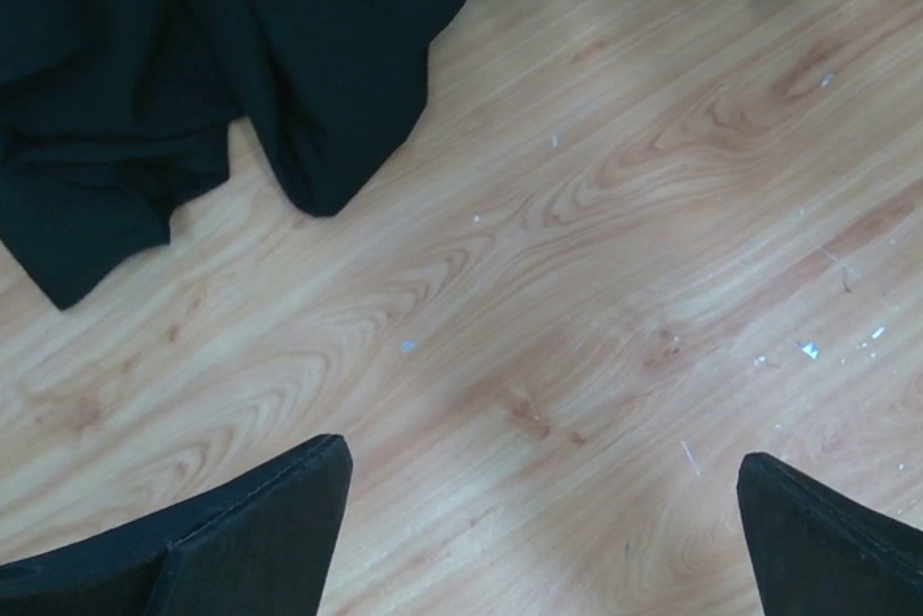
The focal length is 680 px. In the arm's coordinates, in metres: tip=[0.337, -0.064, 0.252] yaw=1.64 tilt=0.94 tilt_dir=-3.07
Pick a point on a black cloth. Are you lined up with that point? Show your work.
Black cloth: at (88, 85)
Spot straight below the gripper: (547, 434)
Gap right in the image ~ -0.228 m
Gap up in the image ~ 0.167 m
Image right, in the arm's axes = (cos(yaw), sin(yaw)) = (cos(1.64), sin(1.64)) = (-0.069, 0.998)
Image up, in the arm's axes = (-sin(yaw), cos(yaw)) = (-0.998, -0.069)
Move = gap right * image right + gap up * image up = -0.228 * (-0.069, 0.998) + 0.167 * (-0.998, -0.069) = (-0.151, -0.239) m
Target = tip + move = (0.337, -0.064) + (-0.151, -0.239) = (0.186, -0.303) m
Distance to move = sqrt((-0.151)**2 + (-0.239)**2) = 0.283 m
Lined up (within 0.02 m)? 0.283 >= 0.02, so no
